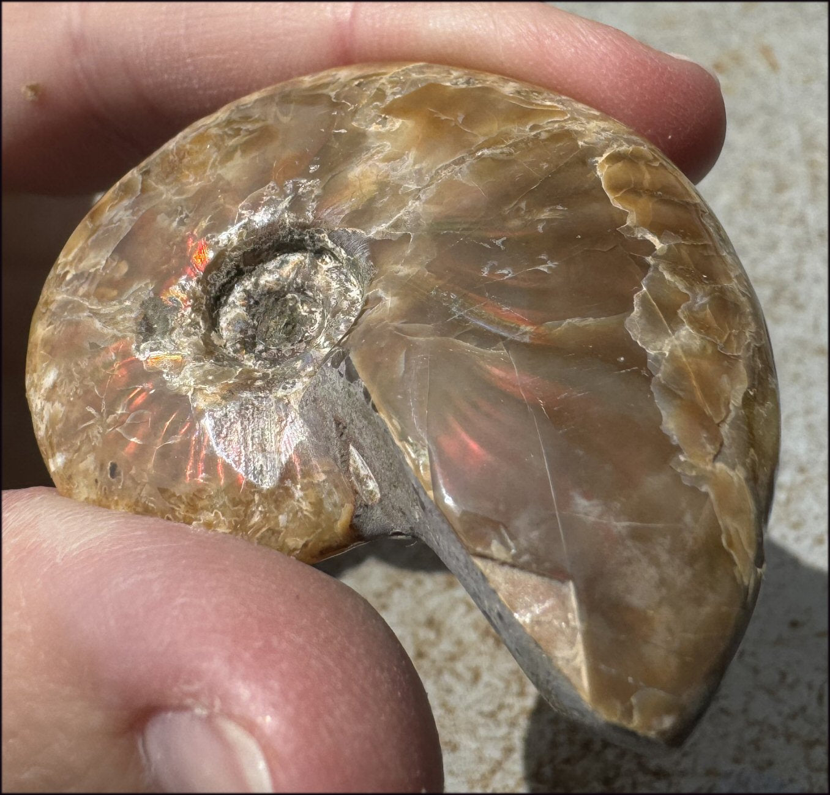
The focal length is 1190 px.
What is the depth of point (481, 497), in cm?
9.1
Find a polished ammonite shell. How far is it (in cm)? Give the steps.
Position in the image: (434, 366)
Opposite edges: (91, 215), (765, 517)
Size in pixels = √((765 − 91)² + (517 − 215)²) = 739 px
True size ≈ 6.1 cm
Depth = focal length × true size / size in pixels = 1190 × 6.1 / 739 = 9.8 cm
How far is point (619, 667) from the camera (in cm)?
8.9
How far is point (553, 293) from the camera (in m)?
0.095
